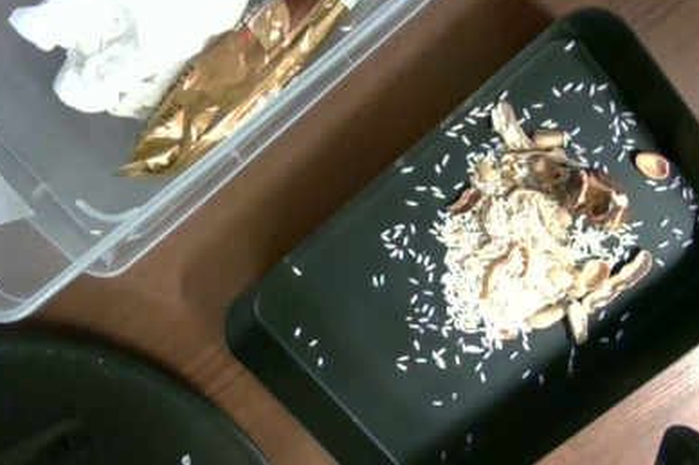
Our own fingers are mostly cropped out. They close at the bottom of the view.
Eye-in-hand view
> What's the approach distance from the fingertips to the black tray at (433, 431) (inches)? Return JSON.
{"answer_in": 8.8}
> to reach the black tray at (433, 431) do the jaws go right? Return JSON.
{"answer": true}
